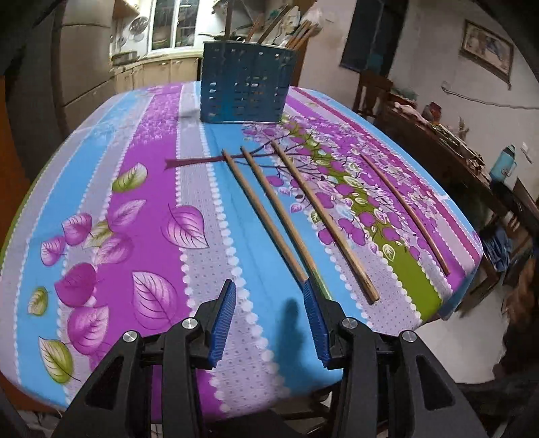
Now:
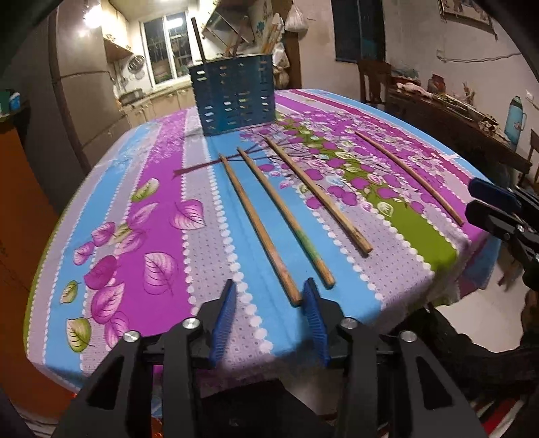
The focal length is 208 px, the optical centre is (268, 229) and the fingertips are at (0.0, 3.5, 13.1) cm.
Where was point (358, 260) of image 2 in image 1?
[365, 306]
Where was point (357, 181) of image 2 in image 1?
[365, 216]
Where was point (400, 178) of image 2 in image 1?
[401, 218]
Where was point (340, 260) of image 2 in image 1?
[351, 306]
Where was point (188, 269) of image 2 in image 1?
[190, 302]
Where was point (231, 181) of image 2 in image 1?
[244, 192]
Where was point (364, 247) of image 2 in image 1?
[373, 295]
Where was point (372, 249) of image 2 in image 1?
[379, 298]
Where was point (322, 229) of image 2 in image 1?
[335, 270]
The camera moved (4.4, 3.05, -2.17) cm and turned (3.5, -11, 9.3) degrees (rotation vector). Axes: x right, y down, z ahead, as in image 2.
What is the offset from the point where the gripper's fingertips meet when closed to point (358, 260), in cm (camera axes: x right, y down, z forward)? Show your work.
Match in image 1: (365, 306)
Lens distortion: too large to triangulate
Estimated depth ≈ 14.2 cm
Right of the camera ≈ 6.6 cm
Down from the camera ≈ 2.3 cm
Offset = (right, down, depth) − fingertips = (6.6, 2.3, 14.2) − (0.0, 3.5, 13.1) = (6.6, -1.2, 1.1) cm
Would the fingertips close on that exact spot? no
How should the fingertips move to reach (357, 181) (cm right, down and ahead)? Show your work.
Match in image 1: (365, 216)
Lens distortion: small
With the camera's turn undone = (365, 216) rotated by (-3.5, 11, -9.3) degrees = (415, 207)
Disparity in x = 415 − 357 = 58 px
Pixels from centre = 415 − 268 = 147 px
Depth = (focal length × move right − pixels from centre × move ahead) ÷ disparity = (208 × 4.4 − 147 × (-2.17)) ÷ 58 = (915.2 − (-318.99)) ÷ 58 = 1234.19 ÷ 58 = 21.3 cm
Right of the camera ≈ 9.9 cm
Down from the camera ≈ -5.4 cm
Offset = (right, down, depth) − fingertips = (9.9, -5.4, 21.3) − (0.0, 3.5, 13.1) = (9.9, -8.9, 8.2) cm
Would the fingertips close on that exact spot? no
